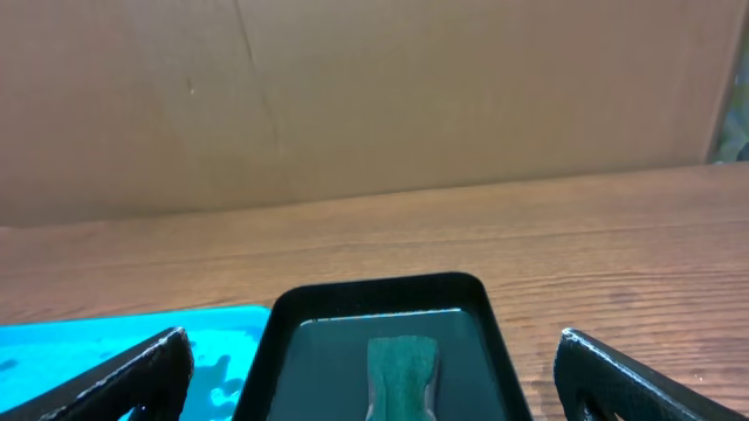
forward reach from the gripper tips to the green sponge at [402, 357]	143 millimetres.
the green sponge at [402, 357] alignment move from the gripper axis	Right by 22 millimetres; down by 150 millimetres.
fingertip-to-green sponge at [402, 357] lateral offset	Right by 22 millimetres.
